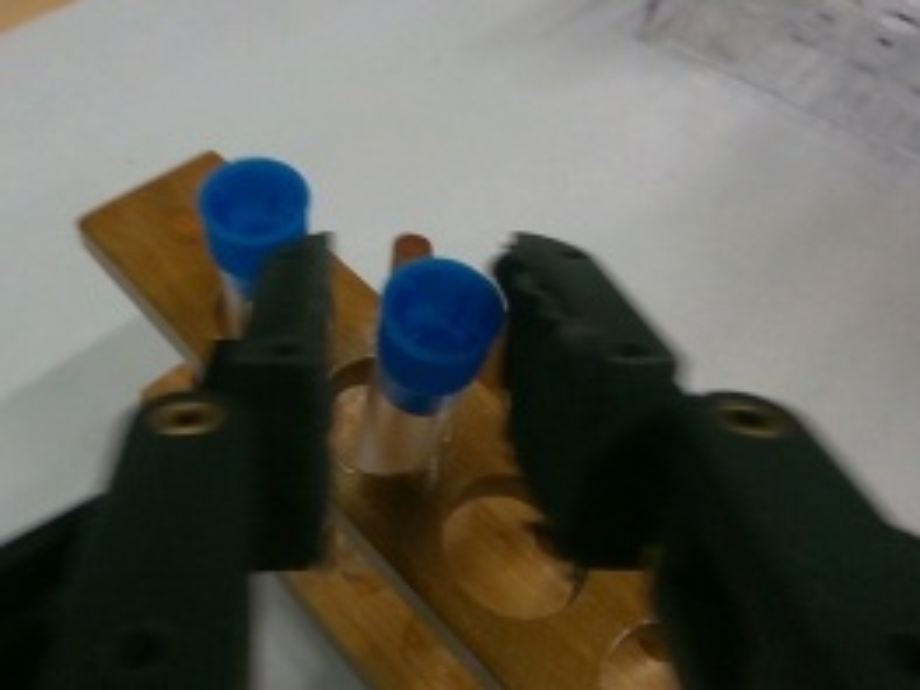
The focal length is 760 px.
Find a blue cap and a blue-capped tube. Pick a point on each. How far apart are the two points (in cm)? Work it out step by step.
Blue cap: pixel (253, 194), depth ≈ 10.3 cm
Blue-capped tube: pixel (439, 299), depth ≈ 9.1 cm
Offset in the image plane ≈ 2.7 cm
Depth offset = 10.3 - 9.1 = 1.2 cm
Distance = √(offset in the image plane² + depth offset²) = √(2.7² + 1.2²) = 3.0 cm
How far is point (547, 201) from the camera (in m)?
0.285
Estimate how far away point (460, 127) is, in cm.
31.0
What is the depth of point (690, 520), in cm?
6.2
